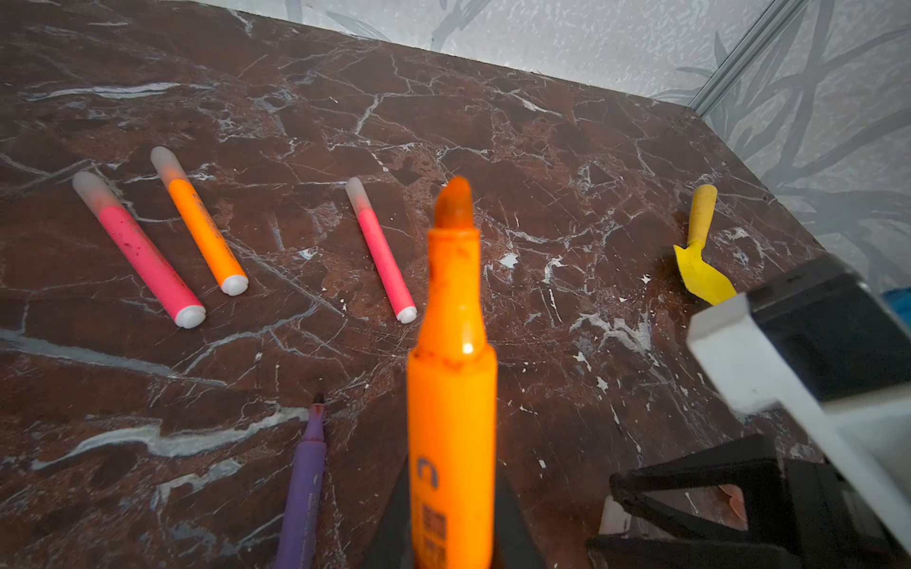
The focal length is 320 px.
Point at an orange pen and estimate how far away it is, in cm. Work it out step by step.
Position in the image: (453, 358)
Edges: (407, 372), (496, 372)
Size in the image = 496 − 407 = 89 px
Physical size ≈ 1.4 cm
Depth = focal length × physical size ÷ size in the image = 320 × 1.4 ÷ 89 = 5.0 cm
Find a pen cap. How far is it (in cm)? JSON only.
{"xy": [90, 186], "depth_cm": 21.2}
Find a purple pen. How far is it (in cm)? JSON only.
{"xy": [302, 506], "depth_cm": 15.6}
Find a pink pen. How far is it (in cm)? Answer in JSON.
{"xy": [390, 275], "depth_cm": 23.8}
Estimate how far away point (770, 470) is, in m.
0.14
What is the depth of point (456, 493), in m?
0.05
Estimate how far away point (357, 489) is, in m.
0.18
